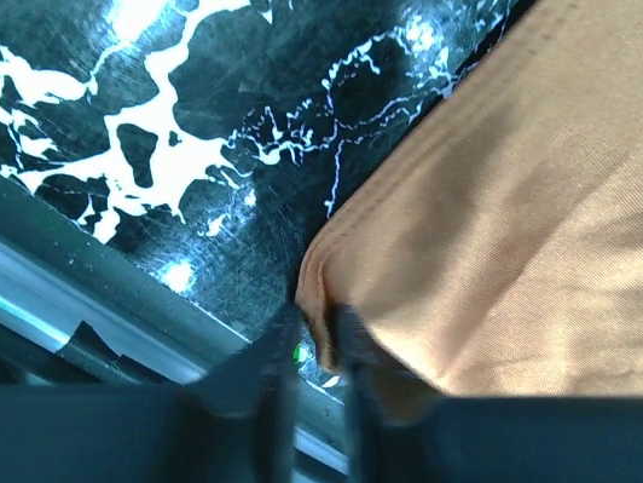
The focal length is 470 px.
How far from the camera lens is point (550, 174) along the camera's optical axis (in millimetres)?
121

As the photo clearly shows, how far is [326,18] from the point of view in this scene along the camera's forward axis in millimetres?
105

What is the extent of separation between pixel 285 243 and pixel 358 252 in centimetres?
2.1

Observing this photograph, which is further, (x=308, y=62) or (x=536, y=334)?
(x=536, y=334)

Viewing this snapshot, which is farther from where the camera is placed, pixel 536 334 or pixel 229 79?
pixel 536 334

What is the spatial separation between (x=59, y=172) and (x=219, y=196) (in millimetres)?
43

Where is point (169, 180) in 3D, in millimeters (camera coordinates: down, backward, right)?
(-16, -128, -41)

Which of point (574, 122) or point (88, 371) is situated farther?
point (88, 371)

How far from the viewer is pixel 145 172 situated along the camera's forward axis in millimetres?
126

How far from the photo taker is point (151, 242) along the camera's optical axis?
0.14 m

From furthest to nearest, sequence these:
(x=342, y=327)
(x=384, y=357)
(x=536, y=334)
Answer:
1. (x=536, y=334)
2. (x=342, y=327)
3. (x=384, y=357)

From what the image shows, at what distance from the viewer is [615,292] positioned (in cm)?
14.2

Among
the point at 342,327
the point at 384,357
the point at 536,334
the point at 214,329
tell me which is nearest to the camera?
the point at 384,357

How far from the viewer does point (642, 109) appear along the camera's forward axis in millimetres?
112

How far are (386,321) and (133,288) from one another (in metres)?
0.09

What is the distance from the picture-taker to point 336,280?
14.1cm

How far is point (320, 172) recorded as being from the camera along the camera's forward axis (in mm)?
125

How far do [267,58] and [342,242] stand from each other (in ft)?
0.17

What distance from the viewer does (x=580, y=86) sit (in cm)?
10.9

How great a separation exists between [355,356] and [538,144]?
0.229 feet

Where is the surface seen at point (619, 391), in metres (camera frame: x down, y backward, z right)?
(0.055, -0.167, 0.108)

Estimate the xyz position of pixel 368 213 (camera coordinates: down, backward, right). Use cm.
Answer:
(-0.8, -12.9, 1.3)

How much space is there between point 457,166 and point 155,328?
125 millimetres
